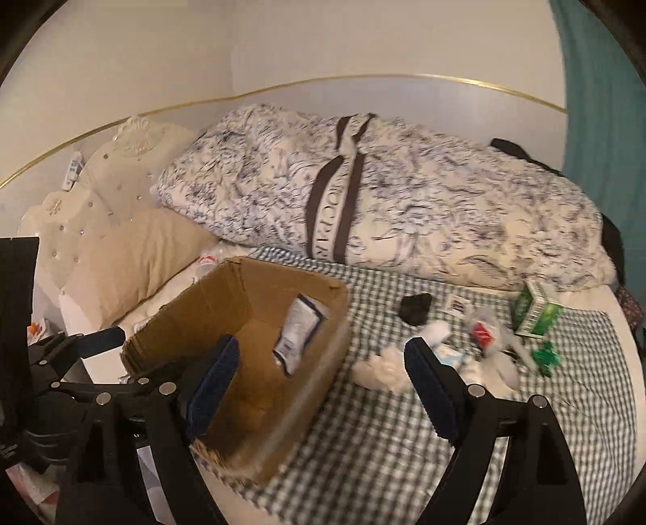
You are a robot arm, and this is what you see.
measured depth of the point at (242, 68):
1256 millimetres
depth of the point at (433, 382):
79 millimetres
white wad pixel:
(384, 368)
